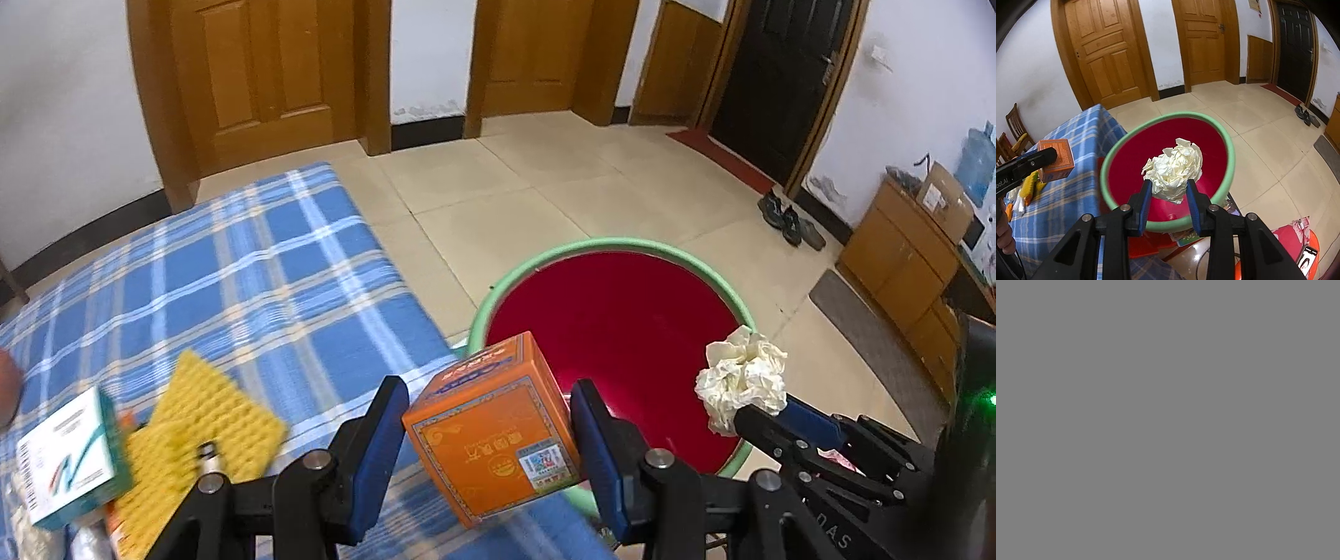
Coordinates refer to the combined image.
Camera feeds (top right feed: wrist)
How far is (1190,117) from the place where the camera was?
0.274 meters

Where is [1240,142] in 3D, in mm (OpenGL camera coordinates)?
(561, 59, -920)

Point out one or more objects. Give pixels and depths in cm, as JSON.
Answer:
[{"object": "blue checked tablecloth", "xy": [1067, 194], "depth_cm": 16.8}, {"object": "green-rimmed bin", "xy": [1230, 159], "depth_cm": 17.8}]

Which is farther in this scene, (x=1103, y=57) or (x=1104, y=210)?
(x=1103, y=57)

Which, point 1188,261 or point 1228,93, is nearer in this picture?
point 1188,261

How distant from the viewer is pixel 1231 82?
1.774 m

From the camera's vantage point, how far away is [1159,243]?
0.307 meters

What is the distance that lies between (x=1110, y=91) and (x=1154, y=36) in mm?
905

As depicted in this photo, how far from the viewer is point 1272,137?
2.925 feet

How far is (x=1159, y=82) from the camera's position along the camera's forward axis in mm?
1439

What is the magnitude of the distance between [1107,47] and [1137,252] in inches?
71.54

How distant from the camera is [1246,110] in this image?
1.202 m

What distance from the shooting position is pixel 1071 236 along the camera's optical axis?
0.044 metres

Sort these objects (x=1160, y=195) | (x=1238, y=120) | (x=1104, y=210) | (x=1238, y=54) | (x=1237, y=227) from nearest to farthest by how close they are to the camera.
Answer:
(x=1237, y=227) → (x=1160, y=195) → (x=1104, y=210) → (x=1238, y=120) → (x=1238, y=54)

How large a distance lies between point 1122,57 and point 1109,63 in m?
0.183

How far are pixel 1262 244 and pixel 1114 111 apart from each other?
5.940 ft

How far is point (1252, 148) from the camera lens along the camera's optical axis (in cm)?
85.7

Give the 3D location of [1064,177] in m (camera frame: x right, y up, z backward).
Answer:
(-0.150, -0.040, -0.143)
